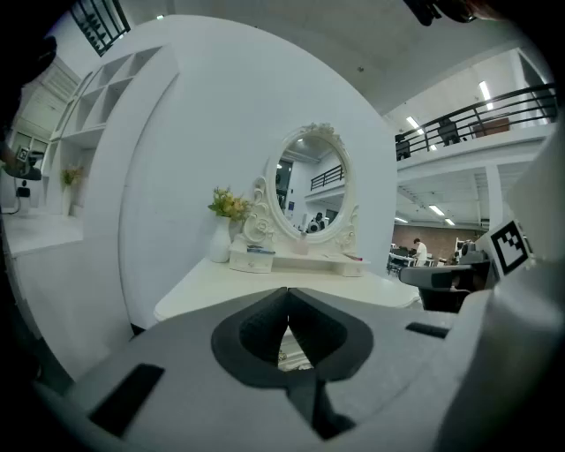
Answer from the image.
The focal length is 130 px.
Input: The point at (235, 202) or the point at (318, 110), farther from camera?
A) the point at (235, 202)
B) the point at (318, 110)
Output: B
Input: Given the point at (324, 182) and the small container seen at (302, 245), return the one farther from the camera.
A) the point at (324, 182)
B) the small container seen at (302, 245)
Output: A
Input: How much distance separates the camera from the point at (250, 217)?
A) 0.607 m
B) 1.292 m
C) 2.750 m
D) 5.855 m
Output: A
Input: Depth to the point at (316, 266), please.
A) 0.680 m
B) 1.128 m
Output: A
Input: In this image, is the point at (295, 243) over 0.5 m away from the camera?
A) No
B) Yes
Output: B
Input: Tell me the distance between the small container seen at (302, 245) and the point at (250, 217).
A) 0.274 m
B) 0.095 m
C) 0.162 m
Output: A
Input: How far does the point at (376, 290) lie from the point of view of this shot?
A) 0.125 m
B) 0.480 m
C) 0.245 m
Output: B
